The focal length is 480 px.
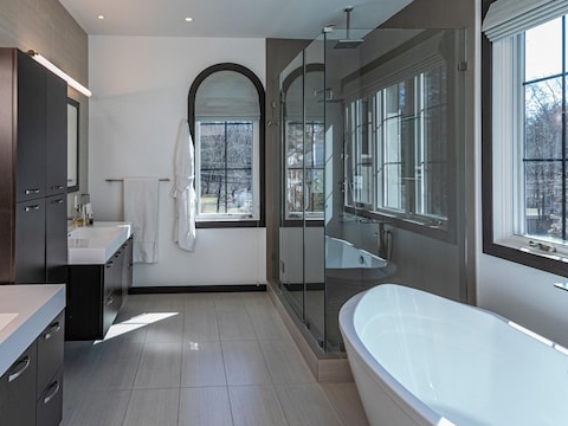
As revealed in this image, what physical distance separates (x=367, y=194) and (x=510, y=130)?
3.23 ft

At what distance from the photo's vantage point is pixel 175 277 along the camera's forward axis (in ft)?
16.7

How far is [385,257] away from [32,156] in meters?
2.32

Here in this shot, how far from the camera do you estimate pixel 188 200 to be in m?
4.89

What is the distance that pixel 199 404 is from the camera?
2718 mm

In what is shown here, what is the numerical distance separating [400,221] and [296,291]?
47.2 inches

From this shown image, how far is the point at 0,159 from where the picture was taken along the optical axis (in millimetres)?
2189

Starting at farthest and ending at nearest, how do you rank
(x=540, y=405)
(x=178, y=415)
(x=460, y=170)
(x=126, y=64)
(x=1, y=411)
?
(x=126, y=64) > (x=460, y=170) > (x=178, y=415) > (x=540, y=405) > (x=1, y=411)

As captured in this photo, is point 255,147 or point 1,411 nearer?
point 1,411

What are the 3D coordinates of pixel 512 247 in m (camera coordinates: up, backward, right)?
(-0.20, -2.74, 1.30)

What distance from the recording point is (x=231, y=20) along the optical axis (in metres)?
4.40

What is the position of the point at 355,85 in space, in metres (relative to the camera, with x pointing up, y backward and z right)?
(0.91, -3.39, 0.51)

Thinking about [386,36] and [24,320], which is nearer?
[24,320]

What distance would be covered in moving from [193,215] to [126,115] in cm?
126

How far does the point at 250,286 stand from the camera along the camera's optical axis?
17.2ft

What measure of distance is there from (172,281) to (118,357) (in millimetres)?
1762

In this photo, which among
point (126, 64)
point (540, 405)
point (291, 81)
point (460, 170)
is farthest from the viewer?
point (126, 64)

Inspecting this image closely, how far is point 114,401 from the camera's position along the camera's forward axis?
2.72 metres

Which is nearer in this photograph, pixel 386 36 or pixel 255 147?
pixel 386 36

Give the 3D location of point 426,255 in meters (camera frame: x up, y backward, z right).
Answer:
(-0.29, -3.31, 0.98)

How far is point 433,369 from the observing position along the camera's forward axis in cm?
248

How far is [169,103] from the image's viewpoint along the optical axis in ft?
16.3

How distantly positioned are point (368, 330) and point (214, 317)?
220 cm
